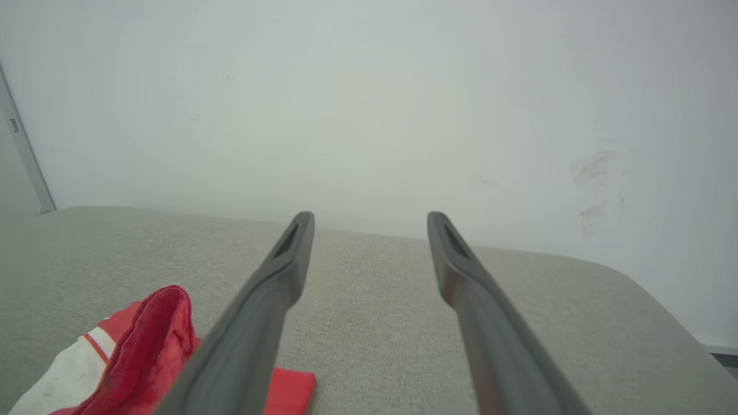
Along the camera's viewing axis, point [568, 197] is 0.55 metres out.
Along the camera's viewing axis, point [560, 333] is 0.30 metres out.
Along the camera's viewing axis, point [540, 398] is 0.05 metres out.
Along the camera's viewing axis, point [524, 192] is 0.57 metres out.
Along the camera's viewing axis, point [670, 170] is 0.49 metres out.
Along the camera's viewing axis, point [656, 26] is 0.42 metres out.
